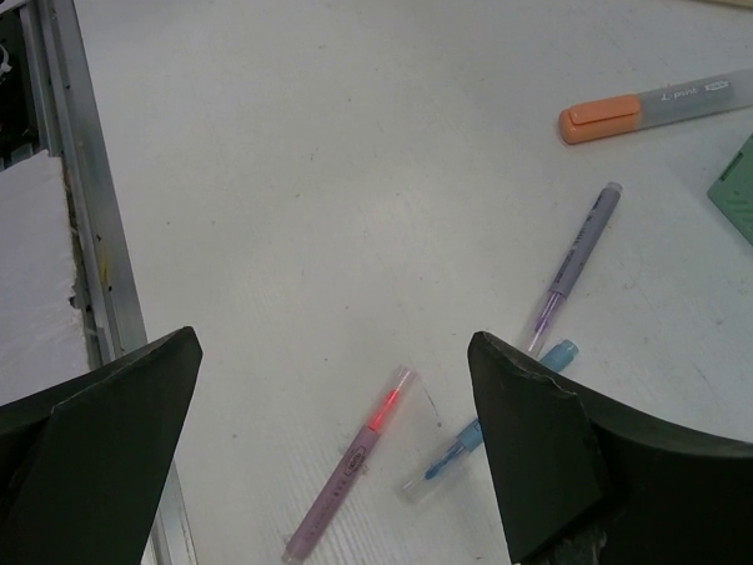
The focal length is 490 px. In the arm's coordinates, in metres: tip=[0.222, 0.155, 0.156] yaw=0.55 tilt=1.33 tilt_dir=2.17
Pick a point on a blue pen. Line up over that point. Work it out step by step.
Blue pen: pixel (470, 435)
Going straight down, the gripper lands at: (391, 421)
Error right in the picture ≈ 0.043 m
Error up in the picture ≈ -0.009 m
Picture right, in the arm's axes = (cos(yaw), sin(yaw)) = (cos(0.55), sin(0.55)) = (0.853, 0.523)
Picture up, in the arm's axes = (-sin(yaw), cos(yaw)) = (-0.523, 0.853)
Move = error right × picture right + error up × picture up = 0.043 × (0.853, 0.523) + (-0.009) × (-0.523, 0.853) = (0.041, 0.015) m
Goal = tip + move = (0.222, 0.155) + (0.041, 0.015) = (0.263, 0.170) m
Length of the move = √(0.041² + 0.015²) = 0.044 m
Already lined up (within 0.02 m)? 0.044 ≥ 0.02, so no
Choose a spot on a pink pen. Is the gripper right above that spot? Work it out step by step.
Pink pen: pixel (354, 461)
Going straight down, the gripper lands at: (391, 421)
Error right in the picture ≈ -0.020 m
Error up in the picture ≈ -0.021 m
Picture right, in the arm's axes = (cos(yaw), sin(yaw)) = (cos(0.55), sin(0.55)) = (0.853, 0.523)
Picture up, in the arm's axes = (-sin(yaw), cos(yaw)) = (-0.523, 0.853)
Move = error right × picture right + error up × picture up = -0.020 × (0.853, 0.523) + (-0.021) × (-0.523, 0.853) = (-0.006, -0.028) m
Goal = tip + move = (0.222, 0.155) + (-0.006, -0.028) = (0.216, 0.127) m
Length of the move = √((-0.006)² + (-0.028)²) = 0.029 m
Lined up (within 0.02 m)? 0.029 ≥ 0.02, so no
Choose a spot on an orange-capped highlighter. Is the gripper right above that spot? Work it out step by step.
Orange-capped highlighter: pixel (653, 106)
Going straight down, the gripper lands at: (391, 421)
Error right in the picture ≈ 0.172 m
Error up in the picture ≈ 0.183 m
Picture right, in the arm's axes = (cos(yaw), sin(yaw)) = (cos(0.55), sin(0.55)) = (0.853, 0.523)
Picture up, in the arm's axes = (-sin(yaw), cos(yaw)) = (-0.523, 0.853)
Move = error right × picture right + error up × picture up = 0.172 × (0.853, 0.523) + 0.183 × (-0.523, 0.853) = (0.051, 0.246) m
Goal = tip + move = (0.222, 0.155) + (0.051, 0.246) = (0.273, 0.401) m
Length of the move = √(0.051² + 0.246²) = 0.251 m
Lined up (within 0.02 m)? 0.251 ≥ 0.02, so no
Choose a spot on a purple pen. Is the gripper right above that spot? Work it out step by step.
Purple pen: pixel (572, 263)
Going straight down, the gripper lands at: (391, 421)
Error right in the picture ≈ 0.108 m
Error up in the picture ≈ 0.084 m
Picture right, in the arm's axes = (cos(yaw), sin(yaw)) = (cos(0.55), sin(0.55)) = (0.853, 0.523)
Picture up, in the arm's axes = (-sin(yaw), cos(yaw)) = (-0.523, 0.853)
Move = error right × picture right + error up × picture up = 0.108 × (0.853, 0.523) + 0.084 × (-0.523, 0.853) = (0.048, 0.128) m
Goal = tip + move = (0.222, 0.155) + (0.048, 0.128) = (0.270, 0.283) m
Length of the move = √(0.048² + 0.128²) = 0.137 m
Lined up (within 0.02 m)? 0.137 ≥ 0.02, so no
